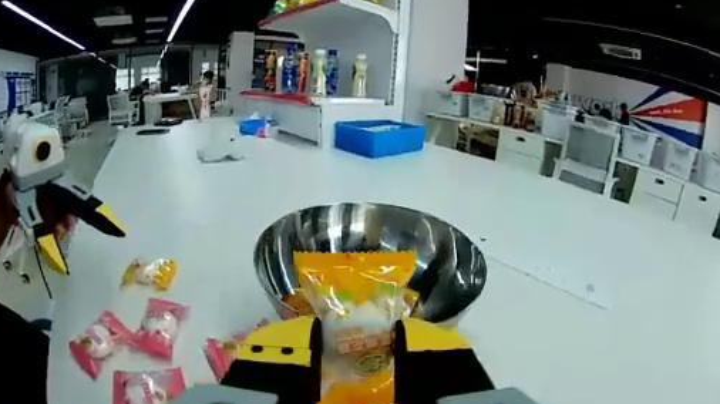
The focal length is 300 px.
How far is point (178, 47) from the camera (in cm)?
563.4
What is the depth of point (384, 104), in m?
1.16
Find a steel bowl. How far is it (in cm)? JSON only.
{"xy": [450, 272], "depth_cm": 26.6}
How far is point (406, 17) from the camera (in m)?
1.10
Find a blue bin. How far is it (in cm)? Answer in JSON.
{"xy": [370, 141], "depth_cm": 90.6}
